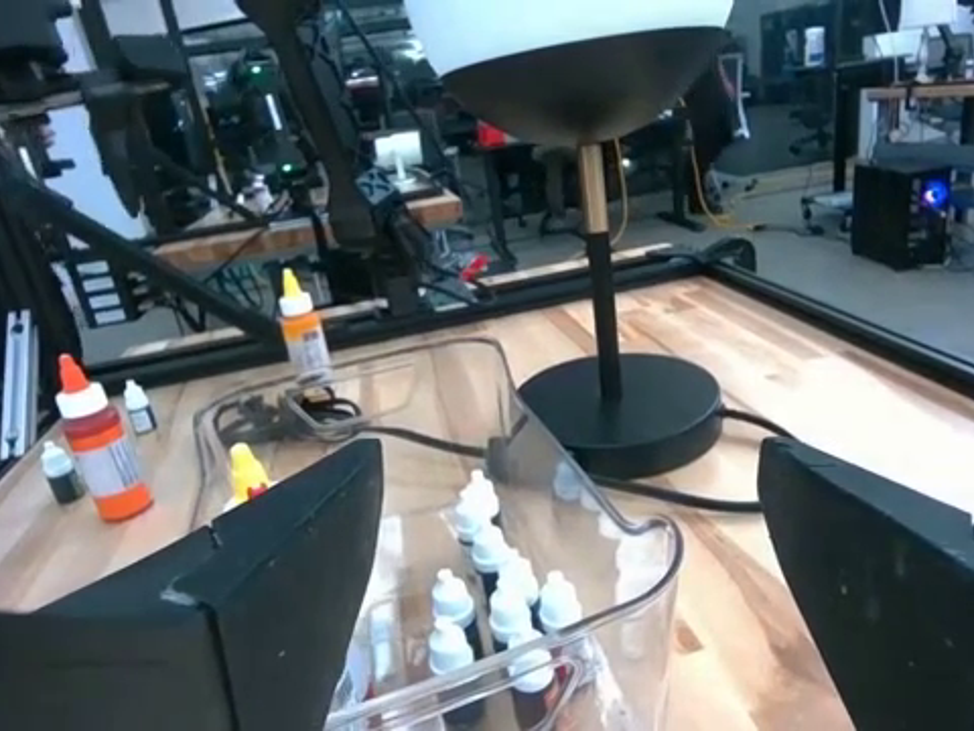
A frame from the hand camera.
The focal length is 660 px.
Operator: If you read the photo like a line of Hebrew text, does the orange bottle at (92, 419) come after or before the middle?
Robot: after
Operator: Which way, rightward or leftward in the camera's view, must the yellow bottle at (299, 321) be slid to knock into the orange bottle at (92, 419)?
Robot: leftward
